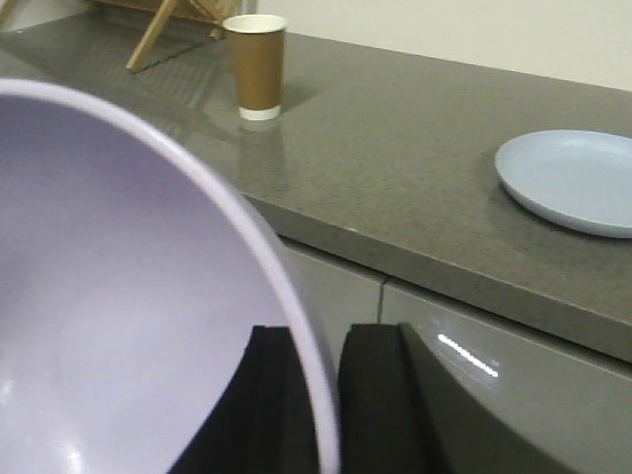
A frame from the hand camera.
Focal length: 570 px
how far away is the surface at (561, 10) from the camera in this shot 928 mm.
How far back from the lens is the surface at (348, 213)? 623 mm.
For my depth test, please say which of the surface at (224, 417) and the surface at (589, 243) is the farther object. The surface at (589, 243).
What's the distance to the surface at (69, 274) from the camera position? 162 mm.
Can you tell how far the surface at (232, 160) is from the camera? 730 mm.
